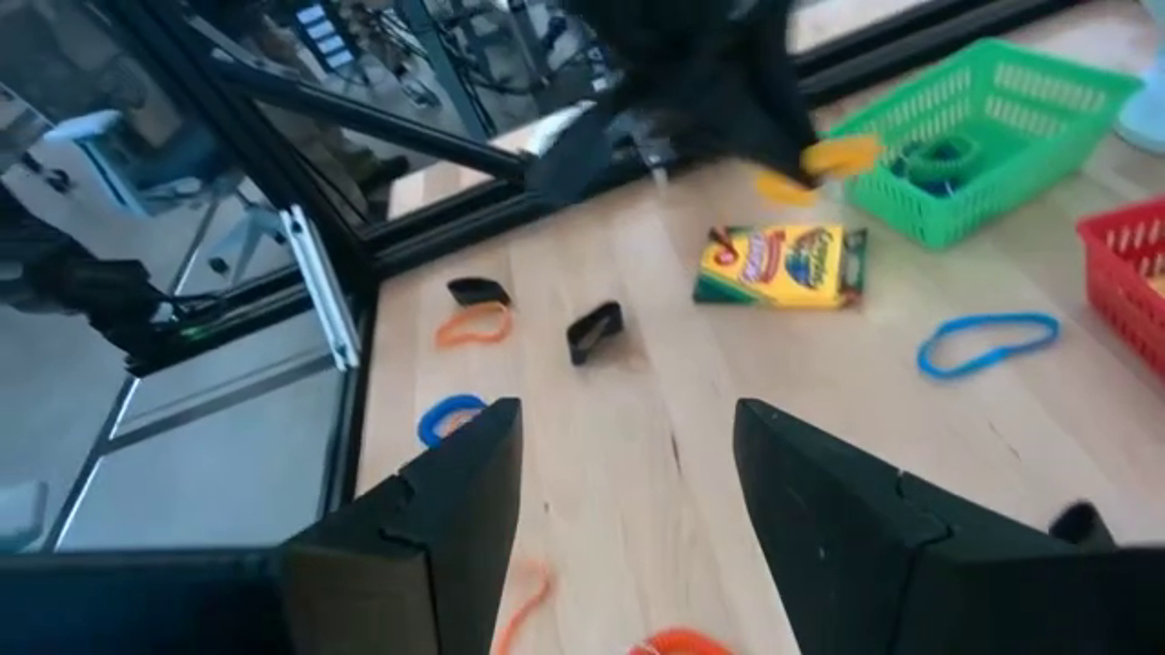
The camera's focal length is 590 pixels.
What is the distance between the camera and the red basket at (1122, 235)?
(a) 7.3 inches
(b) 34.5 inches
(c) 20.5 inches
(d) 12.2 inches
d
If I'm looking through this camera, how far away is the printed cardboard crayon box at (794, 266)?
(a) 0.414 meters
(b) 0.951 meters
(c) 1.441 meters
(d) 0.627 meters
a
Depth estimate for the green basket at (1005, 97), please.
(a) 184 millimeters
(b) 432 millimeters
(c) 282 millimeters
b
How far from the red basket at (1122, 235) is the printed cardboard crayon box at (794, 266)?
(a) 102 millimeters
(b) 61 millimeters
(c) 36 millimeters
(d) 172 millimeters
d
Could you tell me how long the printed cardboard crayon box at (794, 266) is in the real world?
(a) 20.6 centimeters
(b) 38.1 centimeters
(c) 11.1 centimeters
c
